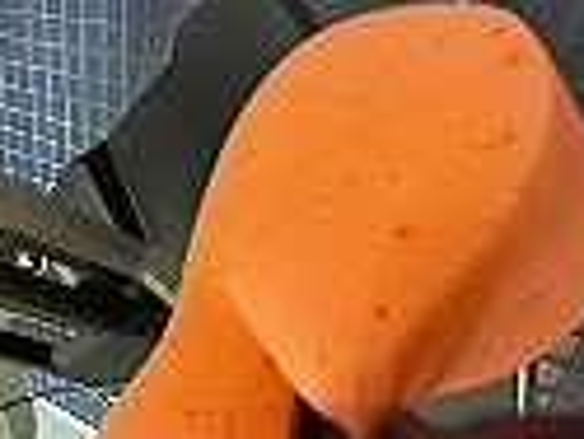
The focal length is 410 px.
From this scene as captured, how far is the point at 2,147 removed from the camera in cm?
98.7

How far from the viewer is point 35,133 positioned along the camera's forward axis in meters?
0.929

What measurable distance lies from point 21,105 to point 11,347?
0.837m

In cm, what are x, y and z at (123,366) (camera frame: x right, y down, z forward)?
(-13.8, 12.1, 32.5)

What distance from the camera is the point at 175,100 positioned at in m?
0.476

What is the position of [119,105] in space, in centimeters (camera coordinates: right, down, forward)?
(-35.3, -23.4, 81.1)

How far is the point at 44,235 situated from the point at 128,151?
0.895 ft

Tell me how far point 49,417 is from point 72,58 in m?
0.983

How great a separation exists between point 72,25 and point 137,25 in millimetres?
177

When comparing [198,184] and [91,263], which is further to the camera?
[198,184]

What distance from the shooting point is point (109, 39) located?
2.541 feet

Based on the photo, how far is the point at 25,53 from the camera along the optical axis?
2.867ft

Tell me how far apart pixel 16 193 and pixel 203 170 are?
0.220 meters

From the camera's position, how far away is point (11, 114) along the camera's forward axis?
0.942m

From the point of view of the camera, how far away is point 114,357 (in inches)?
12.23

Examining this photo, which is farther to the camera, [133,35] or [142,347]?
[133,35]

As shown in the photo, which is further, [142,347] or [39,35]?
[39,35]

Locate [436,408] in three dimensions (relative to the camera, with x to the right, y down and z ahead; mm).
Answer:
(120, 157, 345)

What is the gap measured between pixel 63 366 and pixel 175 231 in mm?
217

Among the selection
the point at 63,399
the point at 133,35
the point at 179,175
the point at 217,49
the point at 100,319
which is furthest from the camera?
the point at 63,399

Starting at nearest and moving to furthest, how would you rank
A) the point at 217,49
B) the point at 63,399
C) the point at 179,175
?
the point at 217,49 < the point at 179,175 < the point at 63,399

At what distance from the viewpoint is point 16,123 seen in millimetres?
944

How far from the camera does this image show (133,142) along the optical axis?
0.519 m
